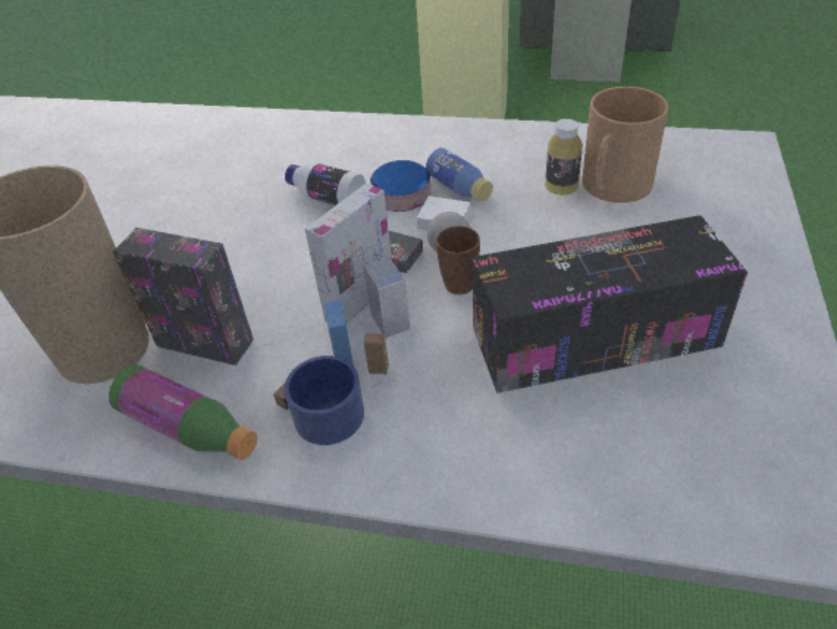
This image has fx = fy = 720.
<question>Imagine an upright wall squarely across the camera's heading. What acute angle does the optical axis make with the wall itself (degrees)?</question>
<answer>Around 45°</answer>
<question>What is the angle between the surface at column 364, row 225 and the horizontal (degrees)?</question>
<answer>Around 90°</answer>
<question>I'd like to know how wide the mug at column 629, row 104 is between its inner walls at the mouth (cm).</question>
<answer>Around 9.2 cm</answer>
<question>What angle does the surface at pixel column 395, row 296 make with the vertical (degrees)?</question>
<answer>Around 0°</answer>
